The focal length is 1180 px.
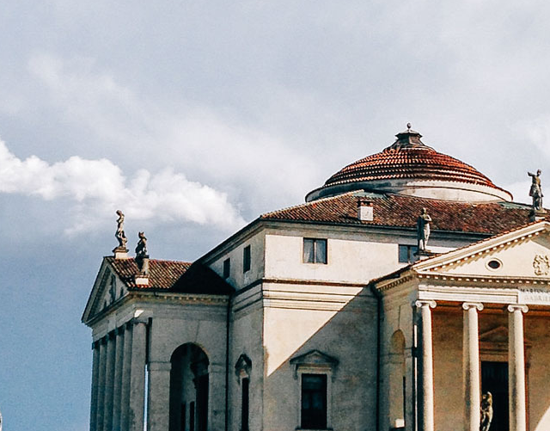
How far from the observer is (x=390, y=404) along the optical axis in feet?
168

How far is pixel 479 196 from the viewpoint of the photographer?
61409mm

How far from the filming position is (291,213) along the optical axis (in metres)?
53.4

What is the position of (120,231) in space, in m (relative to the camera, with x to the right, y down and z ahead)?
(-7.83, 0.87, 61.13)

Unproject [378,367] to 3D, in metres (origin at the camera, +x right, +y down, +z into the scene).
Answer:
(4.64, 6.84, 52.53)

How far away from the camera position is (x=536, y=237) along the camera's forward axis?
49.4 meters

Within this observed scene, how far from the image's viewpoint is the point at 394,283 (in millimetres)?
50780

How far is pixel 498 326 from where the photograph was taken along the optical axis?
5314cm

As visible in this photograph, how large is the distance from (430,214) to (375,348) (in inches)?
296

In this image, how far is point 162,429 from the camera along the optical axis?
53923mm

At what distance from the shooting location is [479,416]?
1857 inches

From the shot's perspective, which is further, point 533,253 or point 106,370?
point 106,370

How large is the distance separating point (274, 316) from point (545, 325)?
12.6 m

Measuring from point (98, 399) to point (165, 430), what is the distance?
37.4 ft

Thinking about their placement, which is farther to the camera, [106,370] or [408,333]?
[106,370]

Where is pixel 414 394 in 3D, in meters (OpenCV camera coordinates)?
(5.74, 7.36, 47.93)

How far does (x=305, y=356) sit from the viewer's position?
170 feet

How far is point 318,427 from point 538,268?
11940 mm

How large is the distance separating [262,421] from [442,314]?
30.4 feet

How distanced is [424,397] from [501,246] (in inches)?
286
